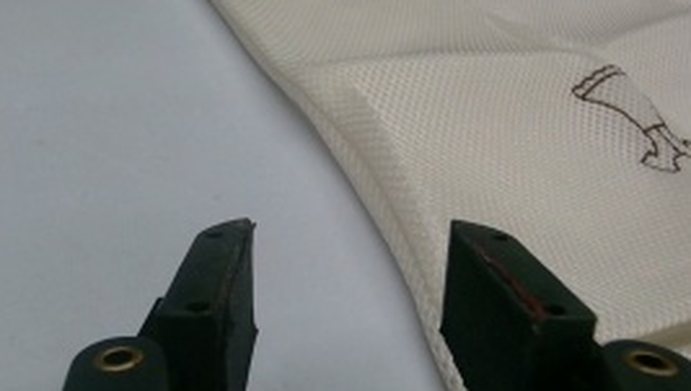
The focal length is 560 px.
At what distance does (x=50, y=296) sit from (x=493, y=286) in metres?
0.157

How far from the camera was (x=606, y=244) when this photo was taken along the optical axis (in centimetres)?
25.6

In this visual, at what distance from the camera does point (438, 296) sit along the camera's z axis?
0.212 m

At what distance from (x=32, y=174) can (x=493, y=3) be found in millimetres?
342

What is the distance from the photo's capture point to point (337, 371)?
18.5cm

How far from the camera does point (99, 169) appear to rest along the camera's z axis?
229 millimetres

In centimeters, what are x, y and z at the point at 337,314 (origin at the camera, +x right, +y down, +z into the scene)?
(-0.3, 4.3, 20.2)

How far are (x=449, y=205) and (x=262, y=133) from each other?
0.094 meters

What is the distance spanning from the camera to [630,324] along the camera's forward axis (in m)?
0.218

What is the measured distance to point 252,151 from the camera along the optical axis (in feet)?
0.846

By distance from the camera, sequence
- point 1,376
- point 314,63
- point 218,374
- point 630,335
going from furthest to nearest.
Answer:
point 314,63 → point 630,335 → point 1,376 → point 218,374

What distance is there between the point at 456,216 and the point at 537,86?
12.2 centimetres

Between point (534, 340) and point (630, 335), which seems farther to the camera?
point (630, 335)

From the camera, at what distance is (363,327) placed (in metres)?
0.200

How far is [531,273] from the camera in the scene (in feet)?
0.286

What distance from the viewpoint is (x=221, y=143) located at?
0.257 m

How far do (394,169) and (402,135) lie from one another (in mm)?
24

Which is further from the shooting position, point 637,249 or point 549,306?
point 637,249

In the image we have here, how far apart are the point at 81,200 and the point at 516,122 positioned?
8.56 inches

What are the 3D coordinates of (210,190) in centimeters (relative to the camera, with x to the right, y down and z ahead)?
(-5.7, -0.2, 23.4)

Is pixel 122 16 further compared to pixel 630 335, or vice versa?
pixel 122 16

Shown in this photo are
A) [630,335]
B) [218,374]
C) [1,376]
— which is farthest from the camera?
[630,335]

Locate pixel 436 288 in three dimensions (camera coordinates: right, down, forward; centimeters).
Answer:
(3.4, 3.6, 21.5)
